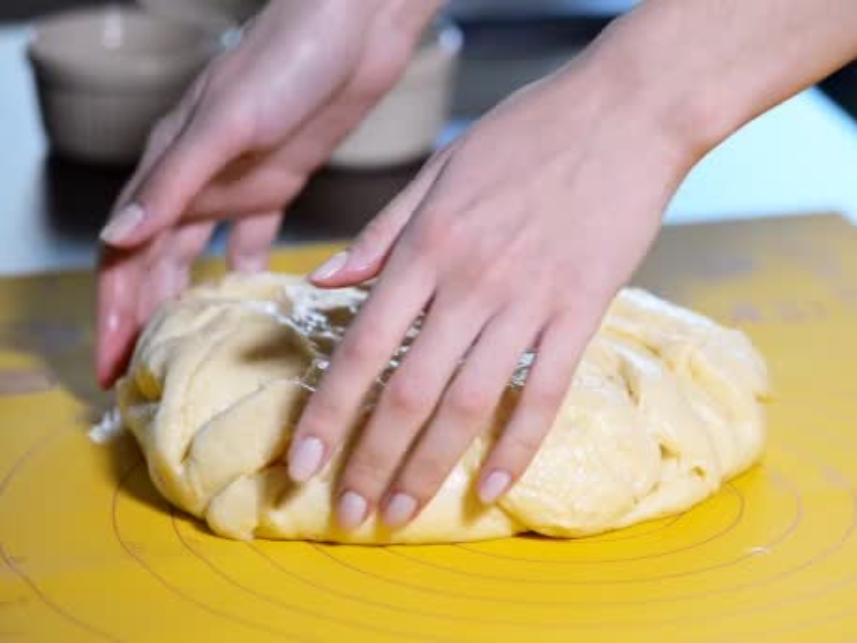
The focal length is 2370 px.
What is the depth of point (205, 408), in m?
0.892
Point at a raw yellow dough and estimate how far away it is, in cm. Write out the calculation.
Location: (576, 484)
Opposite edges: (119, 405), (762, 433)
Span in pixels = √((762 - 119)² + (433 - 405)²) = 644 px
Real span ≈ 24.5 cm
Depth = focal length · real span / span in pixels = 2370 · 24.5 / 644 = 90.2 cm
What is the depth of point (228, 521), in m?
0.867
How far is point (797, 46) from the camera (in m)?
0.826
